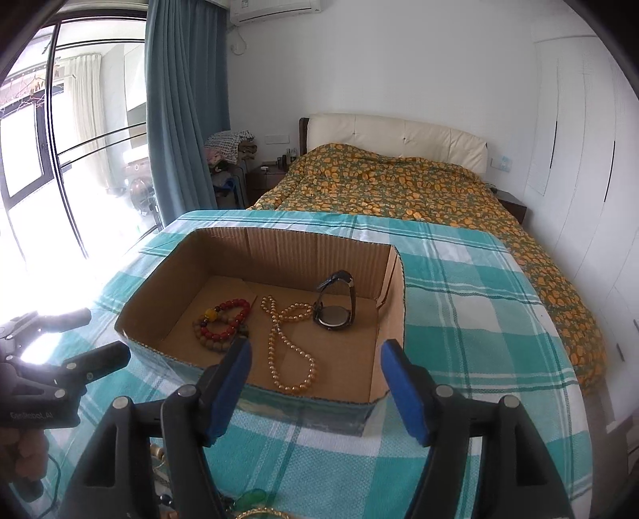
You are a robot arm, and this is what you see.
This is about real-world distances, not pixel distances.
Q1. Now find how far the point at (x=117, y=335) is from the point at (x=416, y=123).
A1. About 2.3 metres

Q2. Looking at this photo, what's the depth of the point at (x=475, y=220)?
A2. About 1.2 metres

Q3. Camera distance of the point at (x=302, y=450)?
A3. About 0.2 metres

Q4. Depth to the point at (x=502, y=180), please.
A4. About 1.8 metres

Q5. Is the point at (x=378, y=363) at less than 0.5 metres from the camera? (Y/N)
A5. Y

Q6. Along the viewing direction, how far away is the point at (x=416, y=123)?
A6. About 1.7 metres

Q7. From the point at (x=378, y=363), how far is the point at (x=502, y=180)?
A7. About 2.6 metres

